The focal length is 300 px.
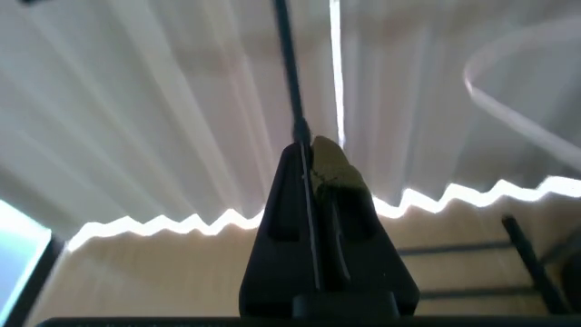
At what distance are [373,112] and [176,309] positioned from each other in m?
1.05

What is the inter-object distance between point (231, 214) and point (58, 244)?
2.925 ft

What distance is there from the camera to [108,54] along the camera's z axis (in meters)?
0.73

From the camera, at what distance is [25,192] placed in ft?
4.01

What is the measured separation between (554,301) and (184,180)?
4.332 feet

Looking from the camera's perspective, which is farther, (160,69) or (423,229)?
(423,229)

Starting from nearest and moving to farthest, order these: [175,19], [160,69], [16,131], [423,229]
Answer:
[175,19] → [160,69] → [16,131] → [423,229]

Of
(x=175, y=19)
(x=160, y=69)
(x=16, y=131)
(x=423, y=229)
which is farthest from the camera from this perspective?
(x=423, y=229)

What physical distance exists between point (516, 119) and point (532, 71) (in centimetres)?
16.8

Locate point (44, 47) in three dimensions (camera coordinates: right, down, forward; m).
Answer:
(-0.597, -0.282, 0.723)

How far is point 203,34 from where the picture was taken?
693 mm

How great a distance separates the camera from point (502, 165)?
1.05 metres

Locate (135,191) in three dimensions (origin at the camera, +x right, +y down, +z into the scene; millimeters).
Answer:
(-623, 117, 1209)

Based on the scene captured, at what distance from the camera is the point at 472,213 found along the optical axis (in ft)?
3.92

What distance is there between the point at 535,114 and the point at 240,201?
105.1cm

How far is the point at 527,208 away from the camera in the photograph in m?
1.16

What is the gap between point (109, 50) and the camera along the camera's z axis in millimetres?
726

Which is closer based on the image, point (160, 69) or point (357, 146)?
point (160, 69)

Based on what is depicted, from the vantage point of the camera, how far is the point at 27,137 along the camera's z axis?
0.98 metres

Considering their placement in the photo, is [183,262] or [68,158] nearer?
[68,158]

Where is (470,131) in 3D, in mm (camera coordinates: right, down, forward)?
(573, -98, 926)

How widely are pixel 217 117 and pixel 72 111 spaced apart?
0.43 metres

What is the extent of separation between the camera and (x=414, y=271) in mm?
1094
